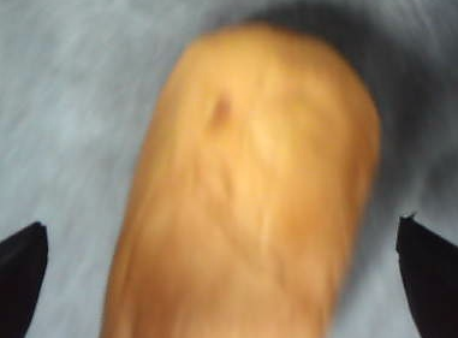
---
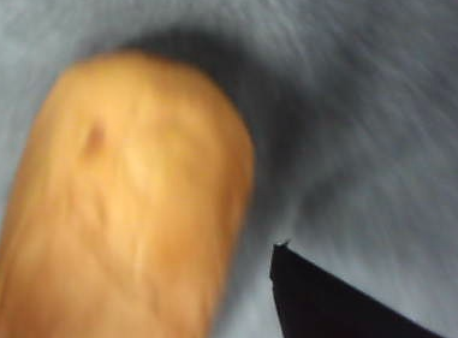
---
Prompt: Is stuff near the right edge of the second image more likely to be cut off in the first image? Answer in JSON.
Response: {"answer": "yes"}

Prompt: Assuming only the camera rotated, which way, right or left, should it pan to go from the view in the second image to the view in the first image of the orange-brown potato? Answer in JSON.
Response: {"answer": "left"}

